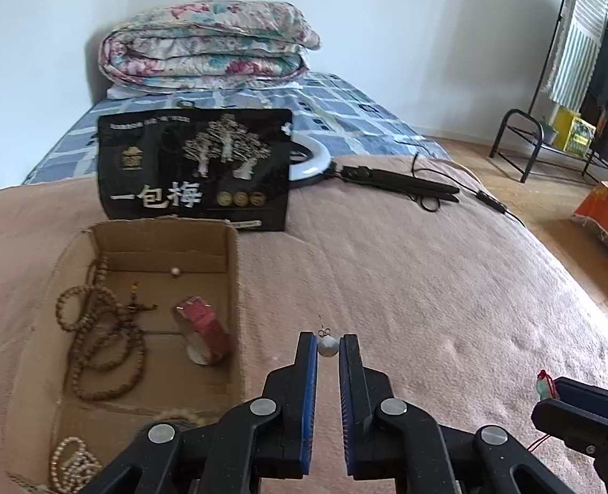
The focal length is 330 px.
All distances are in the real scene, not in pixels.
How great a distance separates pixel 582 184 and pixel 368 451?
3.004 metres

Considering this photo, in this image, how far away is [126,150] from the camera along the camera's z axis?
1.078 ft

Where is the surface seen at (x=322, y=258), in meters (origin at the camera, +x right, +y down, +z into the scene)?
(0.022, 0.013, 0.386)

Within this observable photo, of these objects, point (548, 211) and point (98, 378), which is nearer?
point (98, 378)

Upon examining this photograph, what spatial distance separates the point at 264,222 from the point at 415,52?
1668 millimetres

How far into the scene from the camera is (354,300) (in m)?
0.339

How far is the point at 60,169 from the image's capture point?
52.6 centimetres

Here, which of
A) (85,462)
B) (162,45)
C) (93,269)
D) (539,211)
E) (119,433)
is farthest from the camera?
(539,211)

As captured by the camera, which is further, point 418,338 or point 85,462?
point 418,338

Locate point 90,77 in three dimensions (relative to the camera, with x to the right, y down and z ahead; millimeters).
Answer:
(-719, -568, 810)

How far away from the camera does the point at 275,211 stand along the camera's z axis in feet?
1.290

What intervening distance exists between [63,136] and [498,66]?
7.567ft

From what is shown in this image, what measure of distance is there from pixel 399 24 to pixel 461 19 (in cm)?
42.9

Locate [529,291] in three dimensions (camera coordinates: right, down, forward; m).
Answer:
(0.315, 0.060, 0.379)

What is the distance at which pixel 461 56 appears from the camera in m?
1.561

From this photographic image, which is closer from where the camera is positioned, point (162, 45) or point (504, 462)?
point (504, 462)

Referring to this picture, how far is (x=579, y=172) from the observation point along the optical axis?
2.200 metres

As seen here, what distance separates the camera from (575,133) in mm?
1529

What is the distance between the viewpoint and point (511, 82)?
1713mm

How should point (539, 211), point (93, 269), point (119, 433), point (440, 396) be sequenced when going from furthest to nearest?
point (539, 211) → point (93, 269) → point (440, 396) → point (119, 433)

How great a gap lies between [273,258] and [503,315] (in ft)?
0.941

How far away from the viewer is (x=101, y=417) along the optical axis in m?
0.200

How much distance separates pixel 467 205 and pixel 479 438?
0.563m
